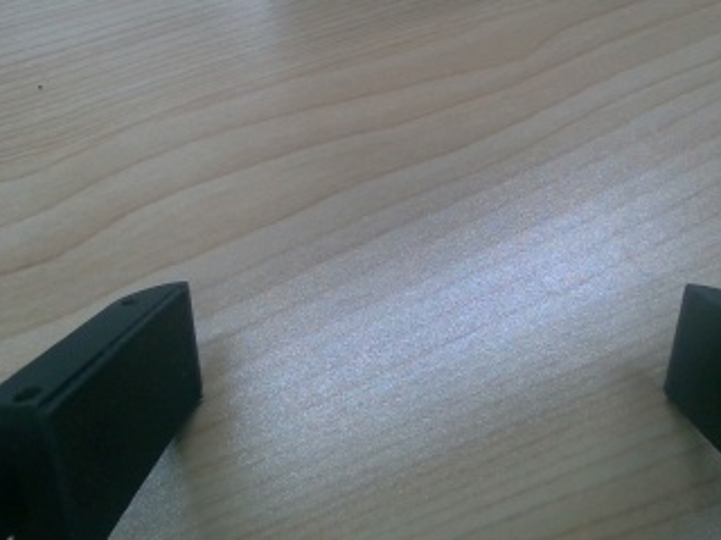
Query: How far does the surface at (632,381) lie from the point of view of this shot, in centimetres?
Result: 9.7 centimetres
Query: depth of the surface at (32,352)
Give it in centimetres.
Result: 10.6 centimetres
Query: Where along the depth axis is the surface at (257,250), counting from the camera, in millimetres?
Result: 114 millimetres
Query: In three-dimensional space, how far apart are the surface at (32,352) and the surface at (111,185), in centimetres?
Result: 4.3 centimetres
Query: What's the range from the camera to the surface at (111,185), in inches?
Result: 4.9 inches
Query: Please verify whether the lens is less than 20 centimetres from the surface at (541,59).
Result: yes
